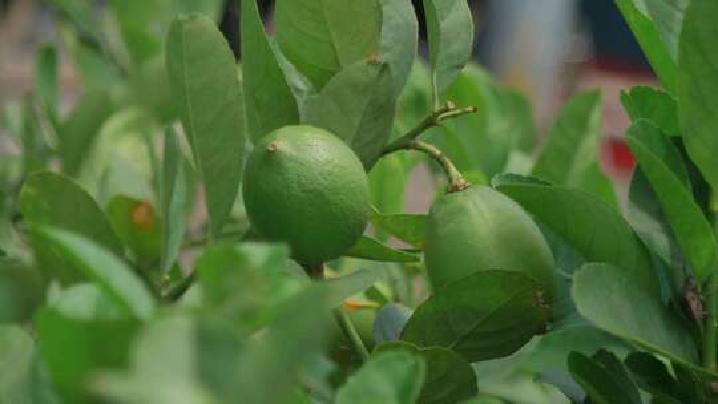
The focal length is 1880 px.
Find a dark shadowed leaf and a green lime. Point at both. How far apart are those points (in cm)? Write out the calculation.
Dark shadowed leaf: at (209, 109), depth ≈ 68.0 cm
Green lime: at (307, 193), depth ≈ 65.2 cm
Gap in the image plane ≈ 4.7 cm
Depth gap = 68.0 − 65.2 = 2.8 cm
Straight-line distance = √(gap in the image plane² + depth gap²) = √(4.7² + 2.8²) = 5.5 cm
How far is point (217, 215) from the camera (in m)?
0.701
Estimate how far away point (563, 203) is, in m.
0.684
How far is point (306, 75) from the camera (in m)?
0.708
